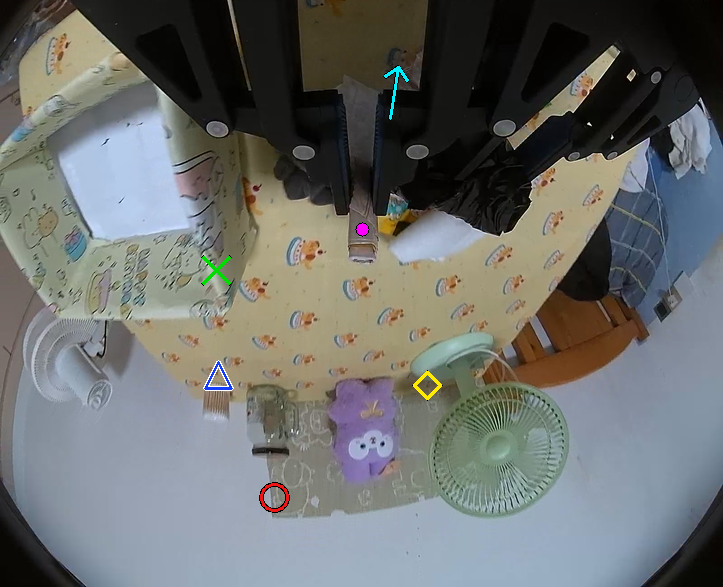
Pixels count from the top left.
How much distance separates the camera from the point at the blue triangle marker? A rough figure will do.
around 44 centimeters
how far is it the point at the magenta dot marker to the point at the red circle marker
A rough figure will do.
around 61 centimeters
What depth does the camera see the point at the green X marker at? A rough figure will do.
around 13 centimeters
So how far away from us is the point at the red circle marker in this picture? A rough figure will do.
around 43 centimeters
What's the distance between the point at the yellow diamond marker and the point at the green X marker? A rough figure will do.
around 60 centimeters
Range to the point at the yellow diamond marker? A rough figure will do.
around 62 centimeters
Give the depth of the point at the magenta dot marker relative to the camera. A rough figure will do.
around 11 centimeters
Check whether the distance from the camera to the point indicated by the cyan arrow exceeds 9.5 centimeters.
yes
